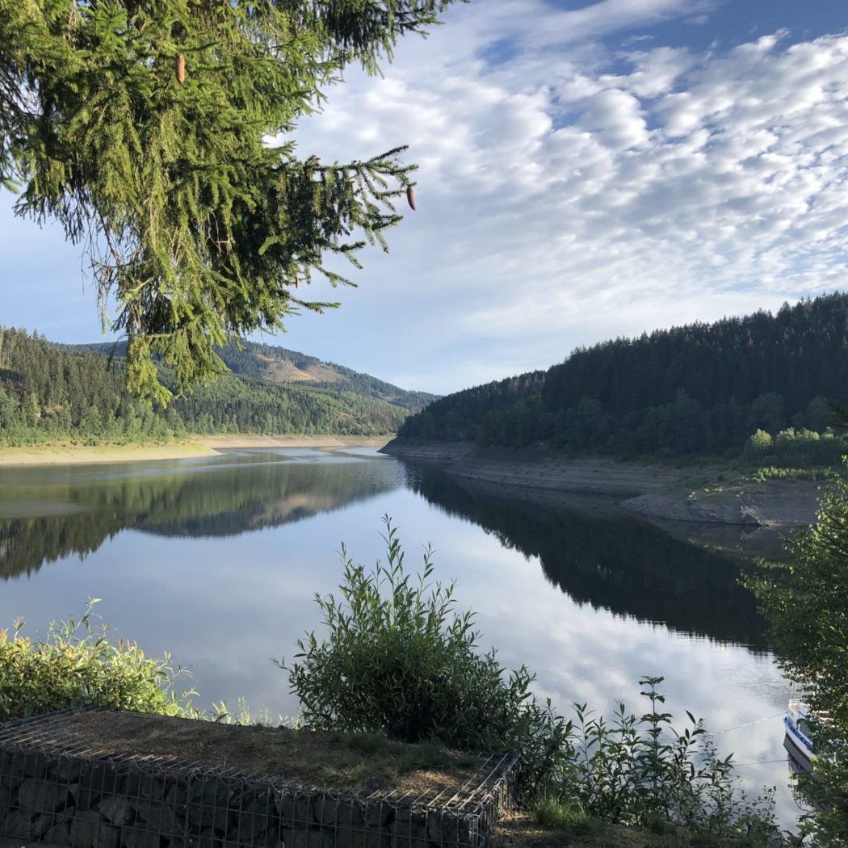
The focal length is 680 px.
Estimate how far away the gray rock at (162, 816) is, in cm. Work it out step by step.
Endpoints: (134, 806), (184, 829)
Actual size ≈ 26.3 cm
Size in the image = √((184 − 134)² + (829 − 806)²) = 55 px
Depth = focal length × actual size ÷ size in the image = 680 × 26.3 ÷ 55 = 325.2 cm
